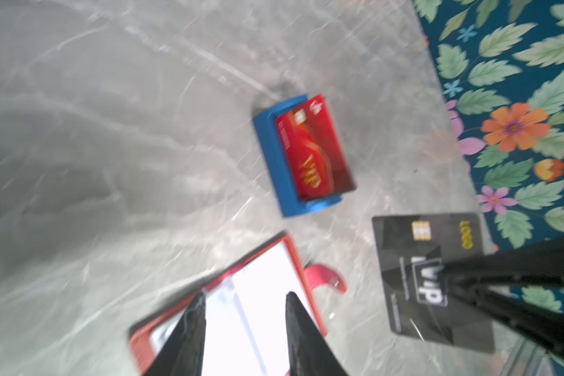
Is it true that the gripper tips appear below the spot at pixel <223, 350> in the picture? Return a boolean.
false
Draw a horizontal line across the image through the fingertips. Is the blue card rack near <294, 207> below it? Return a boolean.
false
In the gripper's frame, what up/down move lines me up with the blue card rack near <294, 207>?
down by 1.6 inches
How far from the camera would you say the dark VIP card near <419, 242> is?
5.6 inches
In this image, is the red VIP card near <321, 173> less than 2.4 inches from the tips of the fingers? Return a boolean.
false
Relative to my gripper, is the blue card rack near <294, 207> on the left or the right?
right
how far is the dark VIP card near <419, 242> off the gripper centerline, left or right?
right by 4.2 inches
